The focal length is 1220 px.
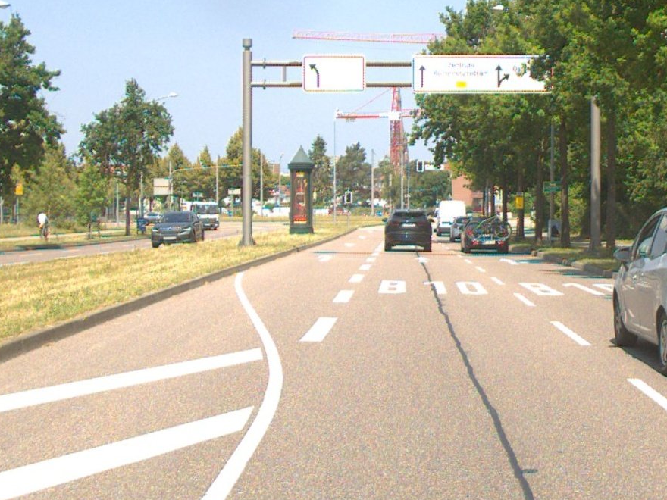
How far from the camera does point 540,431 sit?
8.60 m

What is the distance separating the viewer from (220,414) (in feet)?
30.5

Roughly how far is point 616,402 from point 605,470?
2.67 m

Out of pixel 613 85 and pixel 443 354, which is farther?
pixel 613 85

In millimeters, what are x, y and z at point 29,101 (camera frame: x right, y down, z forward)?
(-14275, -6715, 59309)

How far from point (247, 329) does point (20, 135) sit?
47534 mm

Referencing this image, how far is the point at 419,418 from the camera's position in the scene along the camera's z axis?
901 cm

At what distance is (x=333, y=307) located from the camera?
1957cm

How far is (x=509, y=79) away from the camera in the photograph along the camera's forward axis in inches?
1687

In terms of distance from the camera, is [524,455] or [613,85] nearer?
[524,455]

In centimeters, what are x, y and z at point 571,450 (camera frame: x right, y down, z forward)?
(154, 124, 788)

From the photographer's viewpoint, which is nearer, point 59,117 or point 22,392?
point 22,392

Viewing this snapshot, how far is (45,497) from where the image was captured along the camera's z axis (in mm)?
6679

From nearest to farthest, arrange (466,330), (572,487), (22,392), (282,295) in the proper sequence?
(572,487) < (22,392) < (466,330) < (282,295)

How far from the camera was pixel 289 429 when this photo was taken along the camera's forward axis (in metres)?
8.76

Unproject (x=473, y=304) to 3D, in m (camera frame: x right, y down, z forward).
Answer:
(2.33, 0.87, 20.36)

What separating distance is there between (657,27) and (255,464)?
20.8 metres

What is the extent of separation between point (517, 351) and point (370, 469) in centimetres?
633

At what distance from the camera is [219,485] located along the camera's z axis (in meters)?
6.93

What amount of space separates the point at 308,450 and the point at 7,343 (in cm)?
582

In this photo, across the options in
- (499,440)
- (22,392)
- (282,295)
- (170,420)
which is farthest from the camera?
(282,295)

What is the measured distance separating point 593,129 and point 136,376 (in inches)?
1329

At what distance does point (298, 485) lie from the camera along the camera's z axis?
275 inches
